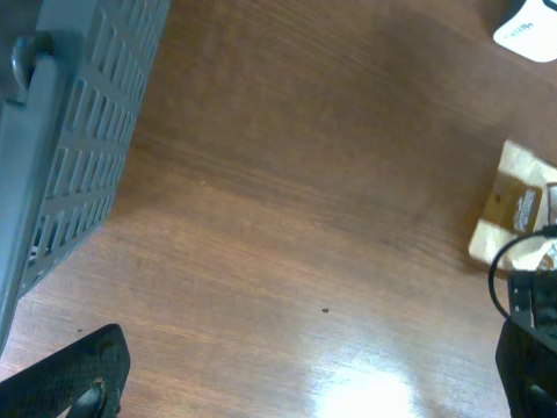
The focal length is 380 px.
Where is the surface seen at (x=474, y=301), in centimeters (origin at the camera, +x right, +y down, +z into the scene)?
(25.6, 12.1, 46.9)

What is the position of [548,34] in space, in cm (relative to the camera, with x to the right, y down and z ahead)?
(30.9, -20.1, 40.0)

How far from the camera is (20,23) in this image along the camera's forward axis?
38.1 centimetres

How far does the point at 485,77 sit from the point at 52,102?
0.47 metres

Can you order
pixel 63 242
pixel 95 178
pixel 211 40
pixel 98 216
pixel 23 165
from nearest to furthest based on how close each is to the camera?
pixel 23 165 → pixel 63 242 → pixel 95 178 → pixel 98 216 → pixel 211 40

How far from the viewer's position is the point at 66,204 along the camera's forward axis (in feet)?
0.77

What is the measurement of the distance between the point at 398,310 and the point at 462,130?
23.9 centimetres

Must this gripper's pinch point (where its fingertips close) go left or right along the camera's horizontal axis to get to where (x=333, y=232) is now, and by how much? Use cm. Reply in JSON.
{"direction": "right", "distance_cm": 5.7}

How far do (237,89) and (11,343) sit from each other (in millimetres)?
355

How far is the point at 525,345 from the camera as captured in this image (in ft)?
0.26

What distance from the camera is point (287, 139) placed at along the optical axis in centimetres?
42.8

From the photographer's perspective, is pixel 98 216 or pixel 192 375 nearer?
pixel 98 216

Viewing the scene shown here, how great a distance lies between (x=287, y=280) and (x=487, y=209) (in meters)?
0.27

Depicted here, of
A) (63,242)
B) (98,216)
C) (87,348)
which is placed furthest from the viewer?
(98,216)

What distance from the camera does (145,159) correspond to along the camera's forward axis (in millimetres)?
415

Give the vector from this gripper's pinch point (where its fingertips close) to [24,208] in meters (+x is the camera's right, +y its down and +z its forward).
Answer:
(-0.110, -0.034, 0.066)

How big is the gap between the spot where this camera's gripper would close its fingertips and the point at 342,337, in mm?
386

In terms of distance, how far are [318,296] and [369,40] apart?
306 mm

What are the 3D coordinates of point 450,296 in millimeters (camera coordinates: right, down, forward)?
(222, 113, 464)

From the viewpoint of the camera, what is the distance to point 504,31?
42.3 cm

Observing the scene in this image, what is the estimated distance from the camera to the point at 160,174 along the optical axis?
0.42 metres

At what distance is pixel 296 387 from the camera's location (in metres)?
0.45

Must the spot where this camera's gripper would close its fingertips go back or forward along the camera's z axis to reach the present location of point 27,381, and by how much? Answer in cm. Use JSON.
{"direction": "back", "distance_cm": 2.5}

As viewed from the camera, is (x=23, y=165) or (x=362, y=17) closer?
(x=23, y=165)

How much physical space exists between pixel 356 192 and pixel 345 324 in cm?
16.2

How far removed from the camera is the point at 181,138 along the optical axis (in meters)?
0.42

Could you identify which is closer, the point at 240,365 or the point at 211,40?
the point at 211,40
